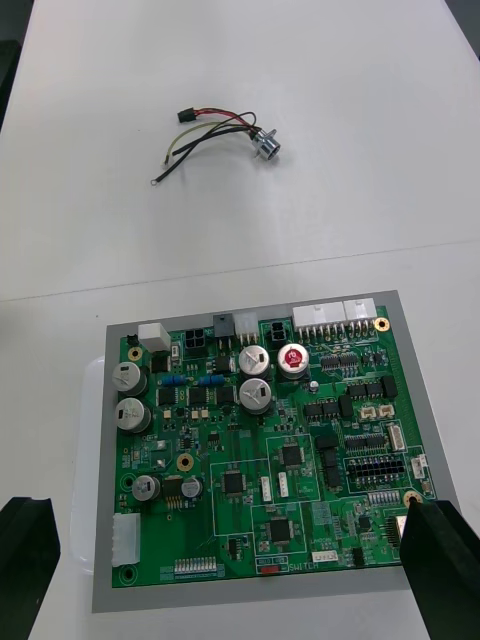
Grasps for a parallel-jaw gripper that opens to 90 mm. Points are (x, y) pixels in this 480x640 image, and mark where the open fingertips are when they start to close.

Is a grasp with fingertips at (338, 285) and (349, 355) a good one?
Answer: Yes

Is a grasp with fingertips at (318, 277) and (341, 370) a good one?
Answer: Yes

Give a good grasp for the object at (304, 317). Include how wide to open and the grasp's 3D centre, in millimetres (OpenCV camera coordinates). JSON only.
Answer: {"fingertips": [[327, 292], [339, 350]], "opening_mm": 40, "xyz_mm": [62, 0, 247]}

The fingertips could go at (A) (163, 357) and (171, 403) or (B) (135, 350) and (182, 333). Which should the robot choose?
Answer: B

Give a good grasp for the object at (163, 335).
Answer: [[152, 370], [176, 321]]

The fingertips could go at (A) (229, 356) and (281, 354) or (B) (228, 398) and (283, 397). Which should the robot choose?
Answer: B

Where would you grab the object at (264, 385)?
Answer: [[252, 326], [259, 445]]

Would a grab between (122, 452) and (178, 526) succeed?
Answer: Yes

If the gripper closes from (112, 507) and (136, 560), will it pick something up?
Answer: No

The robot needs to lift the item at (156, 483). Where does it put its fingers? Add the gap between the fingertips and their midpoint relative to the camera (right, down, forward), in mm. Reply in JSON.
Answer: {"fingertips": [[145, 523], [152, 456]], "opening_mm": 34, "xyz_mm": [-48, 94, 219]}

